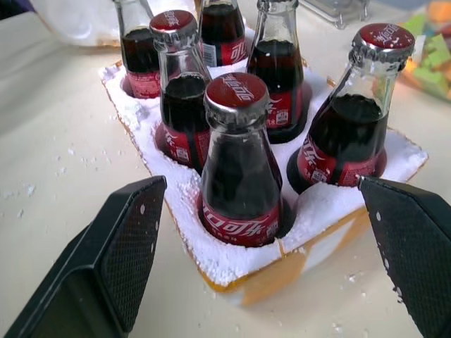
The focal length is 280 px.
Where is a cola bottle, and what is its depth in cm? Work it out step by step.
Pixel: (342, 149)
Edges: (327, 182), (407, 31)
Size in pixels = sqrt((407 - 327)^2 + (182 - 31)^2) = 171 px
Physical size: about 9.3 cm
Depth = focal length * physical size / size in pixels = 280 * 9.3 / 171 = 15.2 cm
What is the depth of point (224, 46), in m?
0.279
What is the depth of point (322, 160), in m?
0.177
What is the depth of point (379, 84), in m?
0.151
